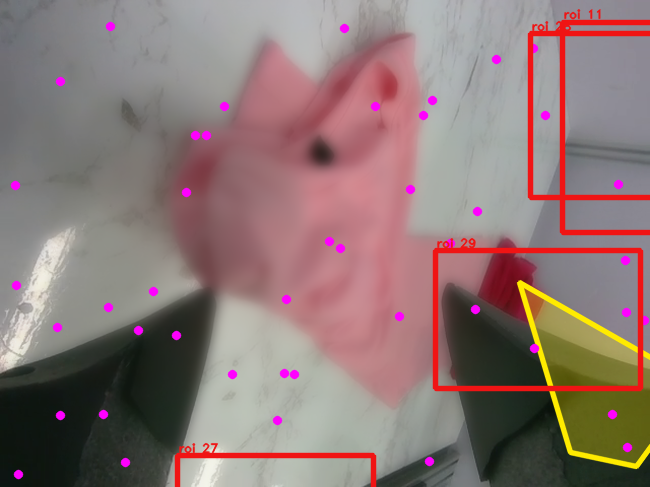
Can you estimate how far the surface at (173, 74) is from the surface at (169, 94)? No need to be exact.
0.01 m
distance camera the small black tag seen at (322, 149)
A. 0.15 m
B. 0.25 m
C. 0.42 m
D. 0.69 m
B
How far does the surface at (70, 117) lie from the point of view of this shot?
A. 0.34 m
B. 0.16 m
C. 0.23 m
B
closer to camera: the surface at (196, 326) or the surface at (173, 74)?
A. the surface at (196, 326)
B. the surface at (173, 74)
A
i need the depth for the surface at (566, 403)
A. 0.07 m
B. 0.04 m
A
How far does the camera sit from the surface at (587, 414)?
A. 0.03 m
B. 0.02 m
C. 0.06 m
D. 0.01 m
C
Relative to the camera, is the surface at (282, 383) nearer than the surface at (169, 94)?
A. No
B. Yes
A
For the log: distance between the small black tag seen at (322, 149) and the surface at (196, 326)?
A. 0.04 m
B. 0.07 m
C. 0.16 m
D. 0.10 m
C
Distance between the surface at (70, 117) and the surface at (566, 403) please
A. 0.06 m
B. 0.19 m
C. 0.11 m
B
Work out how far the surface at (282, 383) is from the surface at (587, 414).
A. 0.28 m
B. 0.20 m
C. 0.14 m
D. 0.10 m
A
